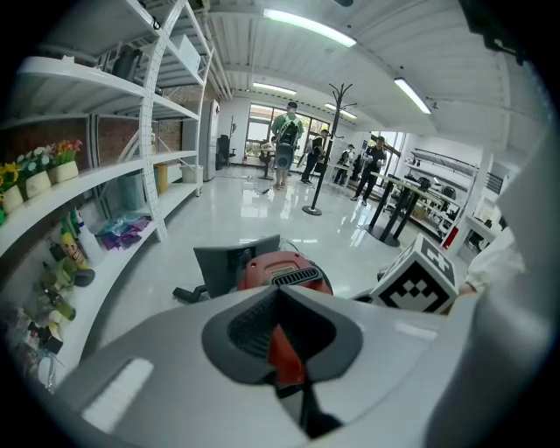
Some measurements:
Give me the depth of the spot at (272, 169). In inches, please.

That's 167.8 inches.

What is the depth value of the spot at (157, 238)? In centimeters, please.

76.6 centimeters.

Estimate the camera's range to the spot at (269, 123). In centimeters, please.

Maybe 410.2 centimeters.

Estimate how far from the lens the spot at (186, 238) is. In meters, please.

That's 0.890 meters.

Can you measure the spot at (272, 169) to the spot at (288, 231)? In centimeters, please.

The distance is about 359.1 centimeters.

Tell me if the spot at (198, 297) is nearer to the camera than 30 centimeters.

No.

